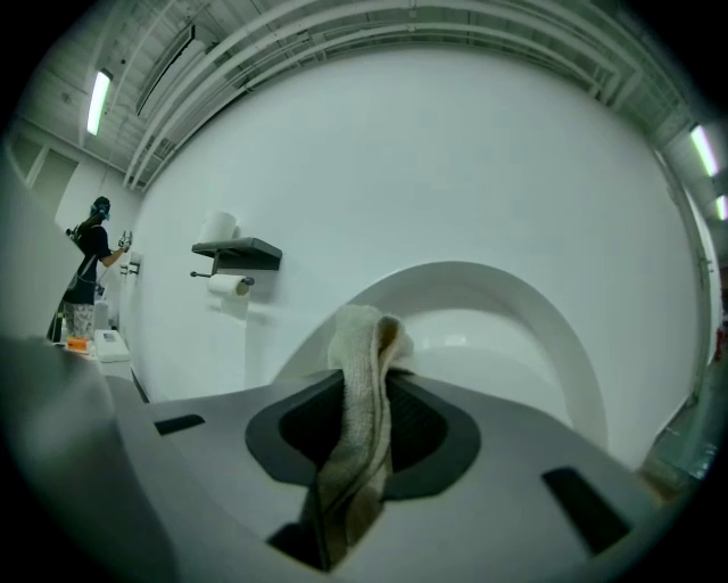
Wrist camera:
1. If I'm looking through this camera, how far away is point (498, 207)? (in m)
Somewhere near 0.291 metres.
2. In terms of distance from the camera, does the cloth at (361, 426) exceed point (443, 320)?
No.
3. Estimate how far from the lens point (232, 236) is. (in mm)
It's 443 millimetres away.
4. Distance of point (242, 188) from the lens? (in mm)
Looks like 474 millimetres.
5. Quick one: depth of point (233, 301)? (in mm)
Around 327 millimetres.
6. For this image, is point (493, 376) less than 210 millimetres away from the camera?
Yes.
